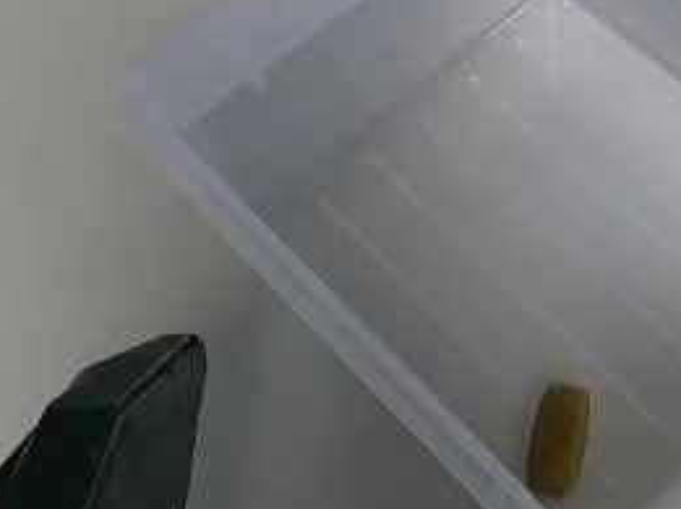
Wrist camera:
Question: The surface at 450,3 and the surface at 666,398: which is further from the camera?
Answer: Seen from the camera, of the surface at 450,3 and the surface at 666,398 the further one is the surface at 450,3.

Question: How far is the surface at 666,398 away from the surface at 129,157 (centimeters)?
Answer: The real-world distance between the surface at 666,398 and the surface at 129,157 is approximately 11.7cm.

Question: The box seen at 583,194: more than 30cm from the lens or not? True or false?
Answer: False.

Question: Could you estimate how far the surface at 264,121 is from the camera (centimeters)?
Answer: The surface at 264,121 lies at roughly 20.1cm from the camera.

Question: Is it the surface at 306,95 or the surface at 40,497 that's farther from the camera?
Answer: Of the surface at 306,95 and the surface at 40,497, the one farther from the camera is the surface at 306,95.

